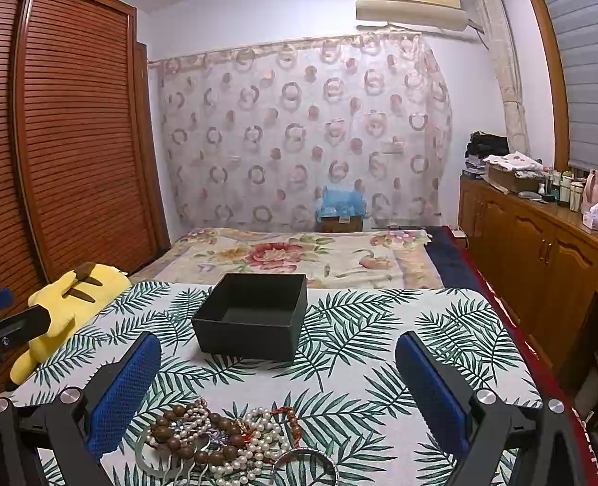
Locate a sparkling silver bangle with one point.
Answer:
[306, 478]

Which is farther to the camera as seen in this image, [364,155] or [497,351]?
[364,155]

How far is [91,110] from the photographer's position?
90.2cm

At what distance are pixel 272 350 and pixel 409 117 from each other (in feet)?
6.93

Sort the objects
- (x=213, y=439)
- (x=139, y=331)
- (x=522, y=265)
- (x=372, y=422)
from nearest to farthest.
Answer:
(x=213, y=439) < (x=372, y=422) < (x=139, y=331) < (x=522, y=265)

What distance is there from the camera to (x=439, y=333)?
35.1 cm

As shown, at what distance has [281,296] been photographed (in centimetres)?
43.7

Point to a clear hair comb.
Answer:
(181,478)

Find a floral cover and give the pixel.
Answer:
(308, 255)

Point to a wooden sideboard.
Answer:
(543,248)

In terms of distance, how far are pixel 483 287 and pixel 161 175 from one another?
2420mm

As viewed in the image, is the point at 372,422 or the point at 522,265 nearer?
the point at 372,422

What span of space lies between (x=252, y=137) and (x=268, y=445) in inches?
86.16

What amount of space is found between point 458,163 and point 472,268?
129.9 cm

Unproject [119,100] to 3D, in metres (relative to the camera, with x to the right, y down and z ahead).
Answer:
(-0.846, -0.701, 1.075)

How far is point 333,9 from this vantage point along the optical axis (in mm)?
1699

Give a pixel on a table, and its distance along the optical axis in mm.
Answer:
(421,314), 397 mm

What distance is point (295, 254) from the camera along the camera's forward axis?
1360 millimetres

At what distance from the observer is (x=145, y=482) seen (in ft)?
0.55

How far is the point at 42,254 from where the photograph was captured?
69.7cm

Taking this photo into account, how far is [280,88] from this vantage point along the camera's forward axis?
1.98 metres

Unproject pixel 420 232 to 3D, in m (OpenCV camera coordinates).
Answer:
(0.659, -0.059, 1.479)
